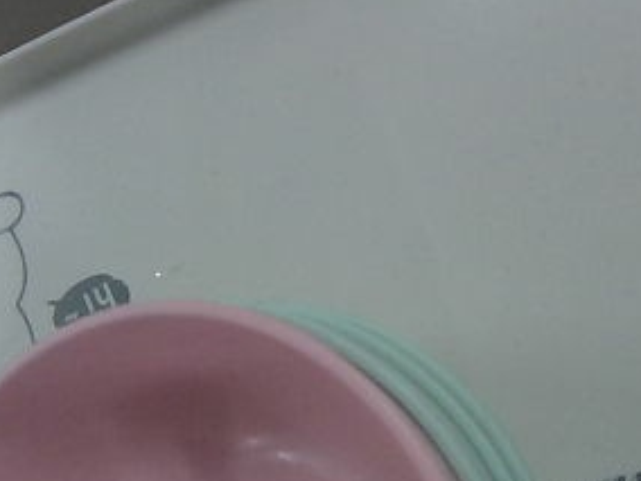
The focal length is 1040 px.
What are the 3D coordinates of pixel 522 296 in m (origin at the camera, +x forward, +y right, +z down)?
(0.270, 0.052, 0.015)

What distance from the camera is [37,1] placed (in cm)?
33.4

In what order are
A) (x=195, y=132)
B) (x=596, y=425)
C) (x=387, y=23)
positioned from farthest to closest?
(x=195, y=132), (x=387, y=23), (x=596, y=425)

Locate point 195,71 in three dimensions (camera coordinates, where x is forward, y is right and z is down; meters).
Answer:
(0.309, -0.037, -0.050)

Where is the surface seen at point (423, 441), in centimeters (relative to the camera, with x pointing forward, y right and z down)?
(18.5, 1.8, 3.6)

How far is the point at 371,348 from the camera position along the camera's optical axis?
0.277 metres

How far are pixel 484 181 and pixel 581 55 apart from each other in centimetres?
4.1

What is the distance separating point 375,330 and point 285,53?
8.3 cm

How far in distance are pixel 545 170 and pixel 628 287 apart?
0.120 feet

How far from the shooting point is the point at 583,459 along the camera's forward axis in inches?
10.32

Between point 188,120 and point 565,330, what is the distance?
12.5 cm

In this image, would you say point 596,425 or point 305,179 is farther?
point 305,179

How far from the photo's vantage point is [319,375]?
196 mm

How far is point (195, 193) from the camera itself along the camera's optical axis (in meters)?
0.308

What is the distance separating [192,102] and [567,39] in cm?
11.0

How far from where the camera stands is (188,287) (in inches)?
12.11

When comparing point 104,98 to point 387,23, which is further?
point 104,98

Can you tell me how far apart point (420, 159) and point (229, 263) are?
0.064 m

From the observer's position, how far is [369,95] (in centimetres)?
28.8

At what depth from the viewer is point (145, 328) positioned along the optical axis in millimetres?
214

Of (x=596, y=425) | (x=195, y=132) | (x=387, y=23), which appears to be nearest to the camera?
(x=596, y=425)

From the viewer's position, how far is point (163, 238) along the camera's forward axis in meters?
0.312

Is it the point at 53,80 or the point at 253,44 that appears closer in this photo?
the point at 253,44
